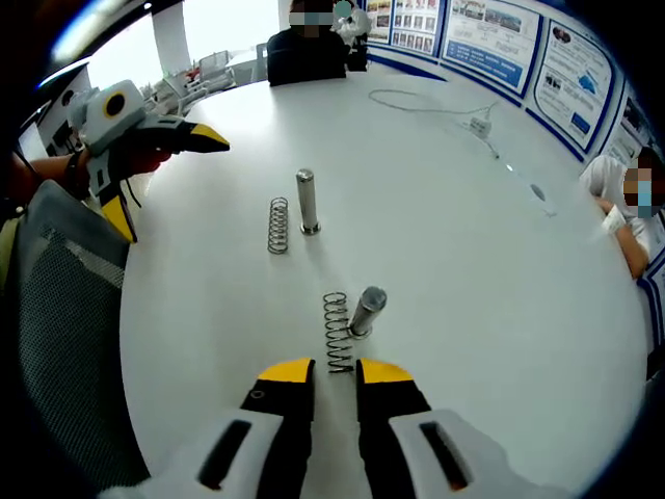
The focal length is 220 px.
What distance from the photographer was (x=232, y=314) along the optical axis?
14.2cm

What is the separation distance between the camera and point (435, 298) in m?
0.152

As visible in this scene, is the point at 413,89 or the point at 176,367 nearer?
the point at 176,367

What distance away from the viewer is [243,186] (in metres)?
0.214

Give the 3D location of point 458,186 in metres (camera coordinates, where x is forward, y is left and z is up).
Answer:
(0.224, -0.146, 0.083)

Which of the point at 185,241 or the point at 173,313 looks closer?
the point at 173,313

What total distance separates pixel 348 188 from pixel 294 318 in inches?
5.32

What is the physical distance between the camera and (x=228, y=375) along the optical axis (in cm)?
11.9

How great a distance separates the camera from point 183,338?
12.9cm

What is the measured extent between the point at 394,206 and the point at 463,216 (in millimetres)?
77

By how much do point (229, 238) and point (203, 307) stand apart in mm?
65

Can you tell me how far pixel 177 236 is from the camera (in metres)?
0.179

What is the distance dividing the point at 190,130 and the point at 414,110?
1.308 feet

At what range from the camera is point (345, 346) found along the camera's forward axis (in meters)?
0.134

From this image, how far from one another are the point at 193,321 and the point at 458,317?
20.2 cm

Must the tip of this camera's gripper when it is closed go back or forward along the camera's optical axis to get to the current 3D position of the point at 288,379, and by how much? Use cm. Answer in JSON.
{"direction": "back", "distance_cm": 4.9}

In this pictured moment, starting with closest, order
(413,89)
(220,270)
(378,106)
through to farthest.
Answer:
(220,270)
(378,106)
(413,89)

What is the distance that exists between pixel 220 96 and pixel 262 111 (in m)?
0.298

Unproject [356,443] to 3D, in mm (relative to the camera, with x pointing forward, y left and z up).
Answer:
(99, -13, -116)

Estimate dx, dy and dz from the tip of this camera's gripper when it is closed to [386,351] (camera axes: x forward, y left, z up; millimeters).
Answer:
(7, -29, -1)

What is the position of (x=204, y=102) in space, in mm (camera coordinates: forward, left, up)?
(435, 386, 450)

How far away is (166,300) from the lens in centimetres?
14.3

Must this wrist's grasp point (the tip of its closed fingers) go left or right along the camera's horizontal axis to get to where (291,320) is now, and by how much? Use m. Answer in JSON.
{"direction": "left", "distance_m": 0.034}

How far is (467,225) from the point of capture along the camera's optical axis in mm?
192

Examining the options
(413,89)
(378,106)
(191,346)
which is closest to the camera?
(191,346)

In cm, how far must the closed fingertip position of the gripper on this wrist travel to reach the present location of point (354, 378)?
1.7

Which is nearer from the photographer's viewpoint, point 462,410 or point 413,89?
point 462,410
